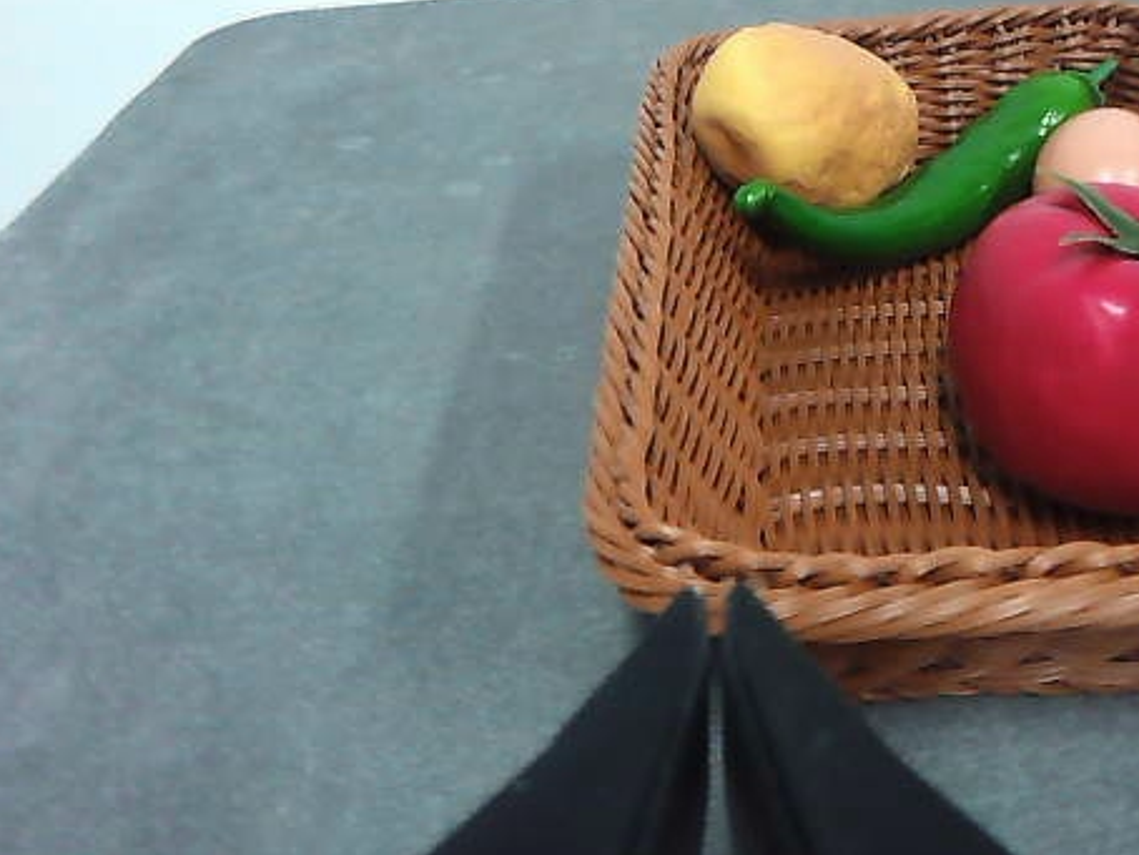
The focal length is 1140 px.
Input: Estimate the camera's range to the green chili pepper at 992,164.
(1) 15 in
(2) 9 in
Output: 1
